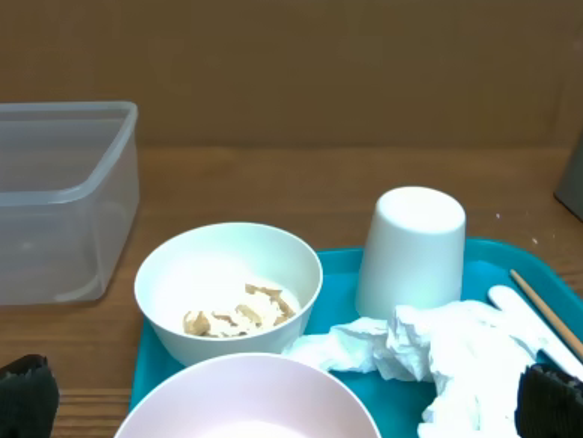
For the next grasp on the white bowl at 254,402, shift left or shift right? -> Left.
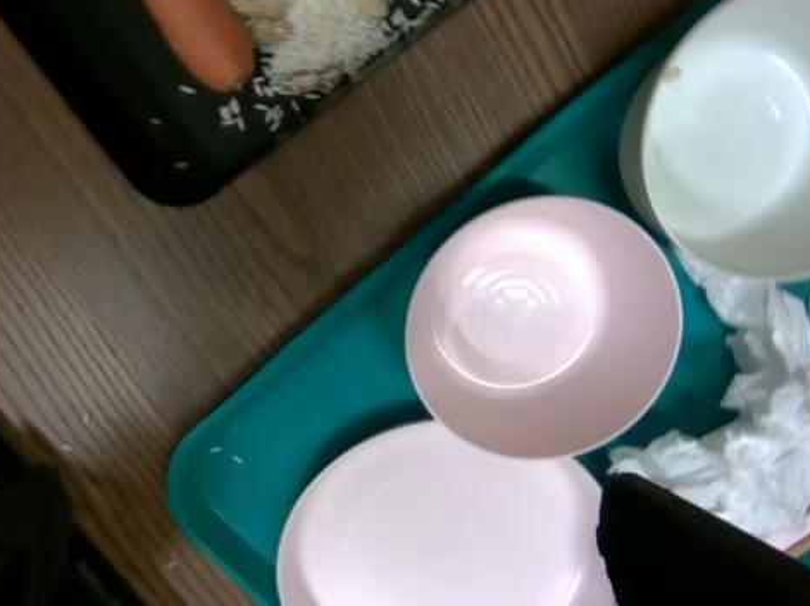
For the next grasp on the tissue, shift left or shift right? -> Right.
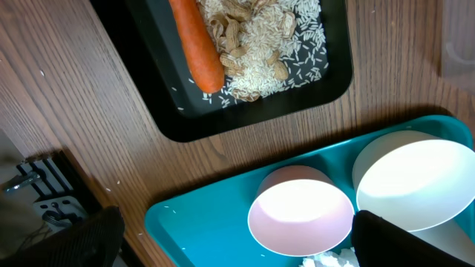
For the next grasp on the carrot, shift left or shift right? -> Left.
